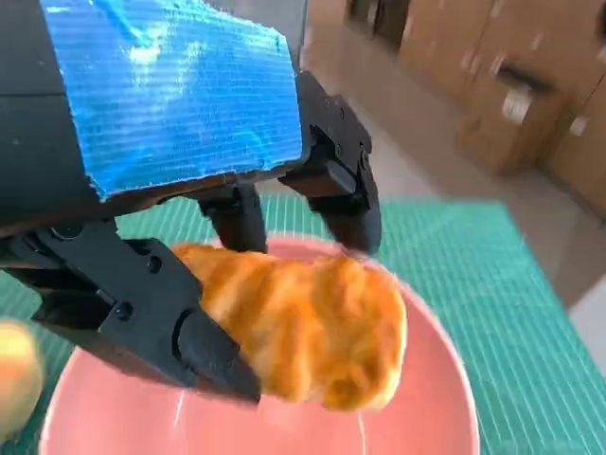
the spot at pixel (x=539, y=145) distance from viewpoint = 180 cm
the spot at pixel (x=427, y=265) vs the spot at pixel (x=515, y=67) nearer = the spot at pixel (x=427, y=265)
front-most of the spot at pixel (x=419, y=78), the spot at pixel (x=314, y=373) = the spot at pixel (x=314, y=373)
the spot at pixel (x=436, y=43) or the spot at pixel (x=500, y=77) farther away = the spot at pixel (x=436, y=43)
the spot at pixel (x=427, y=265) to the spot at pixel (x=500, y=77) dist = 176 cm
